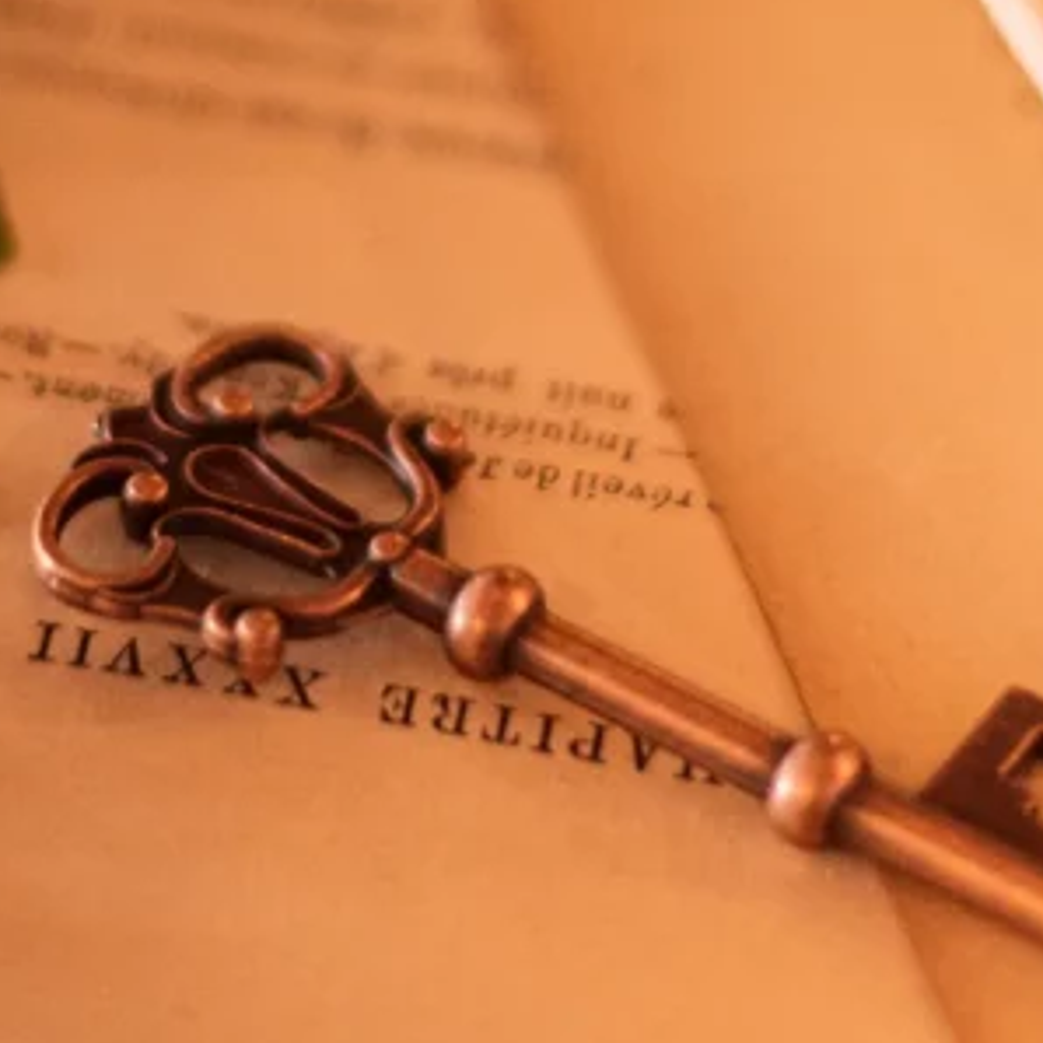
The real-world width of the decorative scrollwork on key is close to 0.03 meters.
